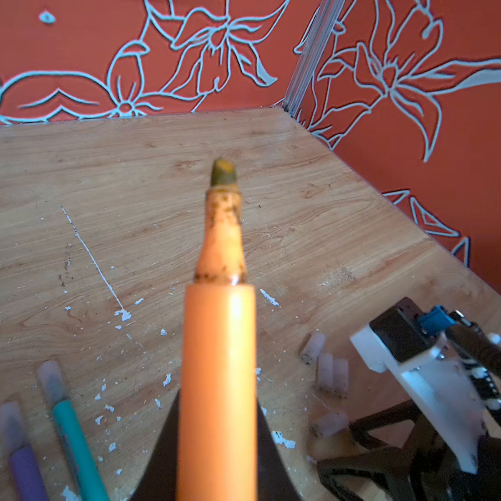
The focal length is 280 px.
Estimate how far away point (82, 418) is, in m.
0.236
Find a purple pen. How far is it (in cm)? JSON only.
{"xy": [25, 472], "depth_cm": 20.1}
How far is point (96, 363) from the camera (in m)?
0.264
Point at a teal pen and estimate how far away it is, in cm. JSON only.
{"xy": [78, 453], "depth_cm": 21.3}
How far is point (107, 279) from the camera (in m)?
0.321
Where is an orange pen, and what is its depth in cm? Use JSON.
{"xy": [217, 446], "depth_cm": 4.8}
